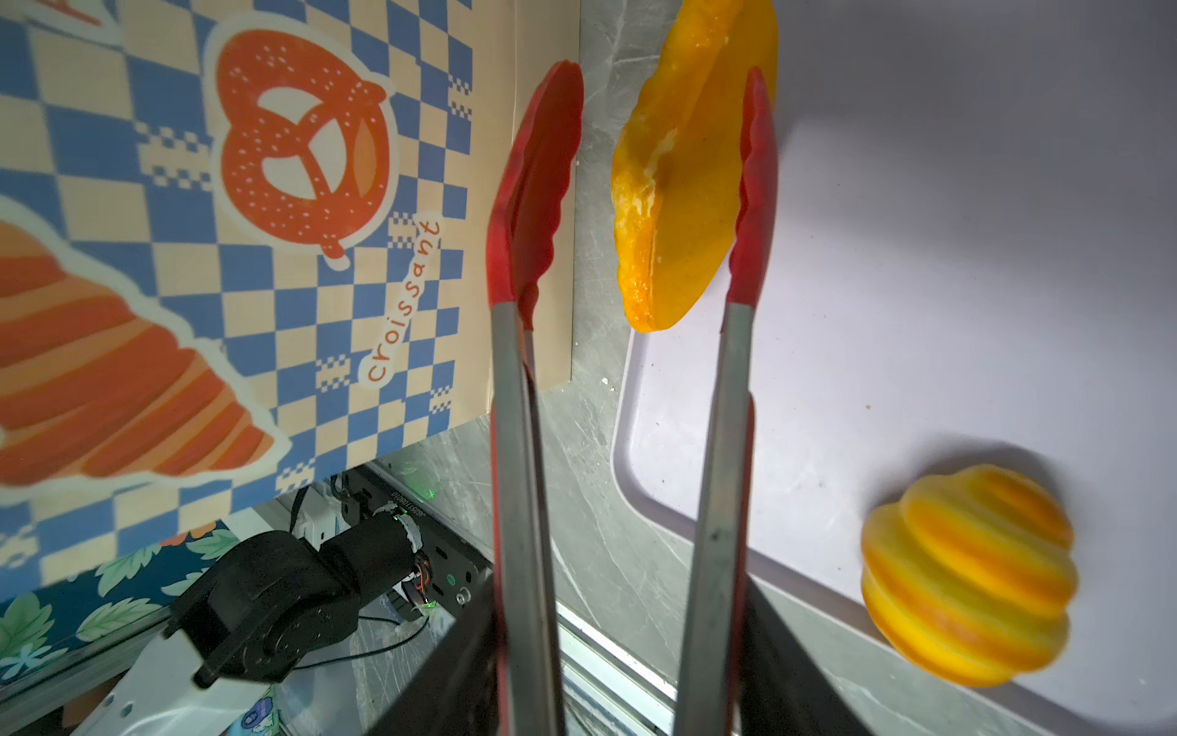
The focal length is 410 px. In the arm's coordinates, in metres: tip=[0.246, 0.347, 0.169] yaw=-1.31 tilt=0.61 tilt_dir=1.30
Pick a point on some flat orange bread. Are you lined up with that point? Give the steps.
Flat orange bread: at (681, 191)
Where the gripper would land if lowered straight down: (610, 590)
Gap right in the image: about -0.021 m, after correcting for the viewing angle (in raw pixels, the point is right of the landing spot)
Gap up in the image: about 0.098 m
Image right, in the arm's axes = (cos(yaw), sin(yaw)) = (cos(-1.31), sin(-1.31)) = (0.258, -0.966)
Image up, in the arm's axes = (-sin(yaw), cos(yaw)) = (0.966, 0.258)
Move = gap right * image right + gap up * image up = -0.021 * (0.258, -0.966) + 0.098 * (0.966, 0.258) = (0.089, 0.046) m
Goal = tip + move = (0.246, 0.347) + (0.089, 0.046) = (0.335, 0.393) m
Distance to move = sqrt(0.089^2 + 0.046^2) = 0.100 m
Lined up (within 0.02 m)? 0.100 >= 0.02, so no
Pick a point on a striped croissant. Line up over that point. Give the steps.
Striped croissant: at (967, 574)
Where the gripper would land if lowered straight down: (610, 590)
Gap right in the image: about 0.087 m
Gap up in the image: about -0.038 m, after correcting for the viewing angle (in raw pixels, the point is above the landing spot)
Image right, in the arm's axes = (cos(yaw), sin(yaw)) = (cos(-1.31), sin(-1.31)) = (0.258, -0.966)
Image up, in the arm's axes = (-sin(yaw), cos(yaw)) = (0.966, 0.258)
Move = gap right * image right + gap up * image up = 0.087 * (0.258, -0.966) + (-0.038) * (0.966, 0.258) = (-0.014, -0.094) m
Goal = tip + move = (0.246, 0.347) + (-0.014, -0.094) = (0.232, 0.253) m
Distance to move = sqrt((-0.014)^2 + (-0.094)^2) = 0.095 m
Lined up before moving (within 0.02 m)? 0.095 >= 0.02, so no
